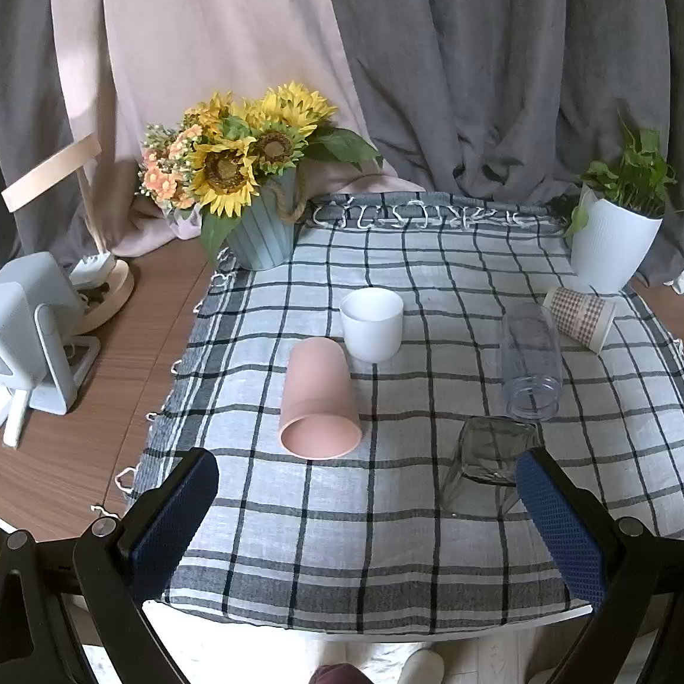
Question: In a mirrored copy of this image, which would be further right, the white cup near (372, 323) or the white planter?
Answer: the white cup

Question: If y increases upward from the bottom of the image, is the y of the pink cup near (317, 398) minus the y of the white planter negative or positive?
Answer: negative

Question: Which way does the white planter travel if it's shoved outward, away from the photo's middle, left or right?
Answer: right

